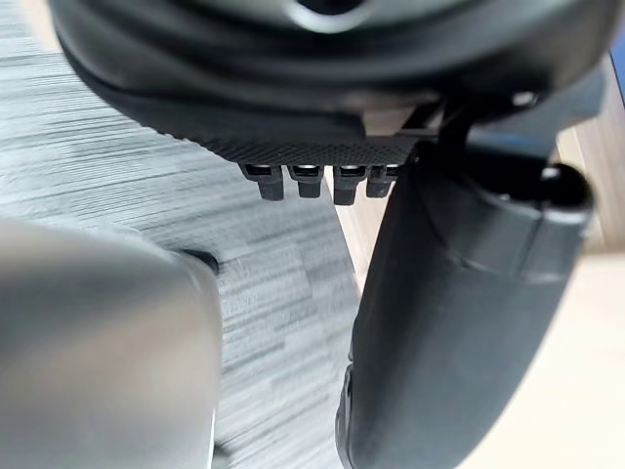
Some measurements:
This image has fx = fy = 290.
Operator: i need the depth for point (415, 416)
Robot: Estimated at 62 millimetres.
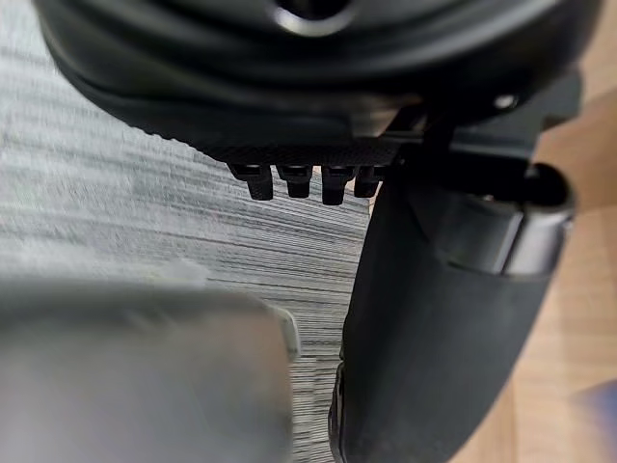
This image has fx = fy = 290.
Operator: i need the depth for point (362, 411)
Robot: Estimated at 65 millimetres.
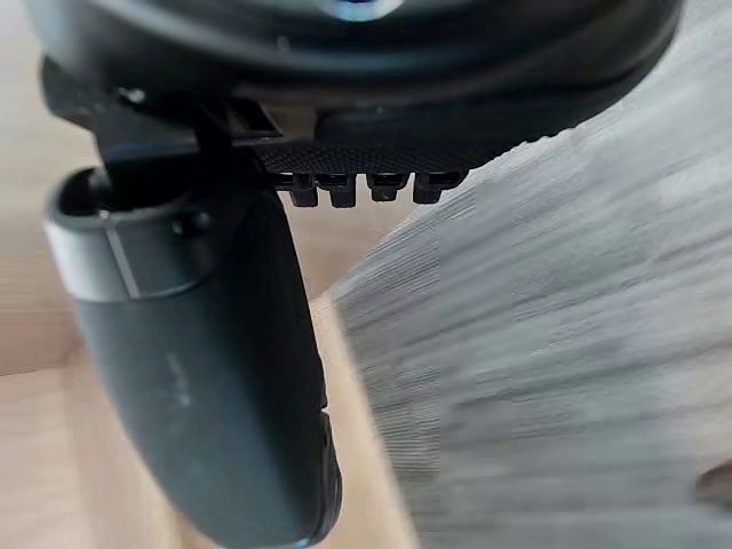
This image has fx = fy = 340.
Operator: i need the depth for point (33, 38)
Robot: Estimated at 206 millimetres.
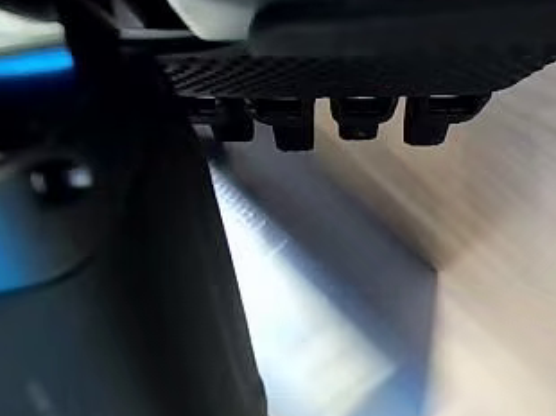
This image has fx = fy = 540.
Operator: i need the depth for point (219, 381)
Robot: Estimated at 65 millimetres.
